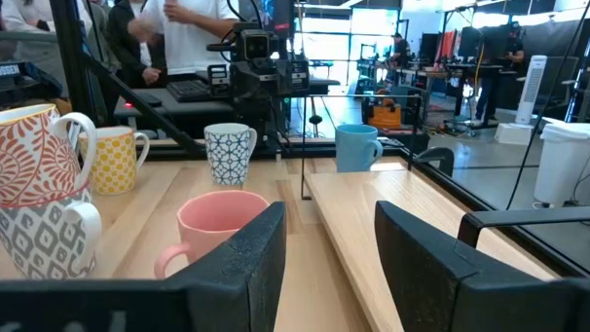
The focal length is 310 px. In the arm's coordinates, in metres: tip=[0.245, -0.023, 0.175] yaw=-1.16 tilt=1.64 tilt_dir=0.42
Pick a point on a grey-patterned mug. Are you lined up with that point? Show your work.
Grey-patterned mug: at (48, 230)
Going straight down, the gripper lands: below the picture
Offset right in the picture ≈ -0.257 m
Offset up in the picture ≈ 0.169 m
Picture right, in the arm's axes = (cos(yaw), sin(yaw)) = (cos(-1.16), sin(-1.16)) = (0.399, -0.917)
Picture up, in the arm's axes = (-sin(yaw), cos(yaw)) = (0.917, 0.399)
Move = offset right · picture right + offset up · picture up = -0.257 · (0.399, -0.917) + 0.169 · (0.917, 0.399) = (0.052, 0.303) m
Target = tip + move = (0.245, -0.023) + (0.052, 0.303) = (0.297, 0.280) m
Length of the move = √(0.052² + 0.303²) = 0.307 m
Lined up (within 0.02 m)? 0.307 ≥ 0.02, so no
